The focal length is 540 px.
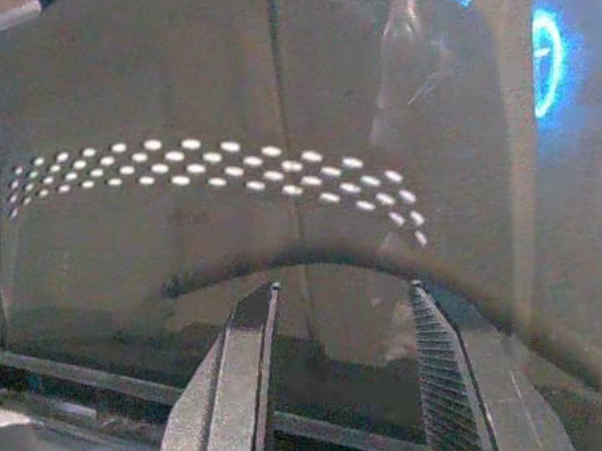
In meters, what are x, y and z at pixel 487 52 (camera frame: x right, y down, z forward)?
(0.073, -0.068, 0.209)

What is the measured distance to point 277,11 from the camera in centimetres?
23.9

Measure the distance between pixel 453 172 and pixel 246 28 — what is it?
0.115 metres

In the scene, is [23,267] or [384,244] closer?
[384,244]

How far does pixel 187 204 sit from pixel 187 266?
35 millimetres

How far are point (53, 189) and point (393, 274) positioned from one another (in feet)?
0.700

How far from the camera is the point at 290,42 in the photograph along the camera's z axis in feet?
0.787

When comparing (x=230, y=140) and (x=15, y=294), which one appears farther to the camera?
(x=15, y=294)

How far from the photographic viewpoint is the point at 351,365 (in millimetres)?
260

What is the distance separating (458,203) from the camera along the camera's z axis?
22.5 centimetres

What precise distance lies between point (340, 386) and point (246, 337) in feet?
0.634

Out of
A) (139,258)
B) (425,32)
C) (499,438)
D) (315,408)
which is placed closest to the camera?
(499,438)

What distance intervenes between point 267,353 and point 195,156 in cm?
20.8

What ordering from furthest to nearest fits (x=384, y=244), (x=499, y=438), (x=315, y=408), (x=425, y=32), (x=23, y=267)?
(x=23, y=267) > (x=315, y=408) > (x=384, y=244) > (x=425, y=32) > (x=499, y=438)

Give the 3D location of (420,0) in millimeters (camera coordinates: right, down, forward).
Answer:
(48, -91, 216)

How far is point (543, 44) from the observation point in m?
0.201

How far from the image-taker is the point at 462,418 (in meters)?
0.078

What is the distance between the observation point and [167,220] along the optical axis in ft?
0.959

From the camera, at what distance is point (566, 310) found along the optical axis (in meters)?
0.210

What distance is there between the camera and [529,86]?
20.5 cm

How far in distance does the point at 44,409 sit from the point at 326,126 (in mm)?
258

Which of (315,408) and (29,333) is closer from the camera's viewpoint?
(315,408)

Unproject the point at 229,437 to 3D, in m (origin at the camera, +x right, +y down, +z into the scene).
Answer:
(-0.009, 0.027, 0.068)
